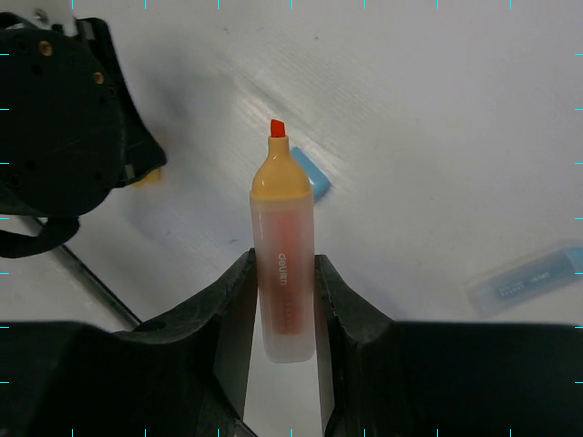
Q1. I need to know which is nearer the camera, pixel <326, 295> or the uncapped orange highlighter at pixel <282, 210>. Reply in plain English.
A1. The nearer one is pixel <326, 295>.

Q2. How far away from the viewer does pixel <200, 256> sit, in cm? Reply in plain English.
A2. I'd say 30.2 centimetres.

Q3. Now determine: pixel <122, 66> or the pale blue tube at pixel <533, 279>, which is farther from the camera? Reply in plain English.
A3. Pixel <122, 66>, it's more distant.

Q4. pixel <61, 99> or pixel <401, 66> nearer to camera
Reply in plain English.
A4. Pixel <61, 99>, by the look of it.

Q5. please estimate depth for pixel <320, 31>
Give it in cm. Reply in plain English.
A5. Pixel <320, 31> sits about 28.7 centimetres away.

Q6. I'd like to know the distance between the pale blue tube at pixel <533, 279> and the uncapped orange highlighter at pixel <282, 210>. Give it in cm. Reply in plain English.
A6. It comes to 21.8 centimetres.

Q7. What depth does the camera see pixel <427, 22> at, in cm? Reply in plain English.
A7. Estimated at 27.5 centimetres.

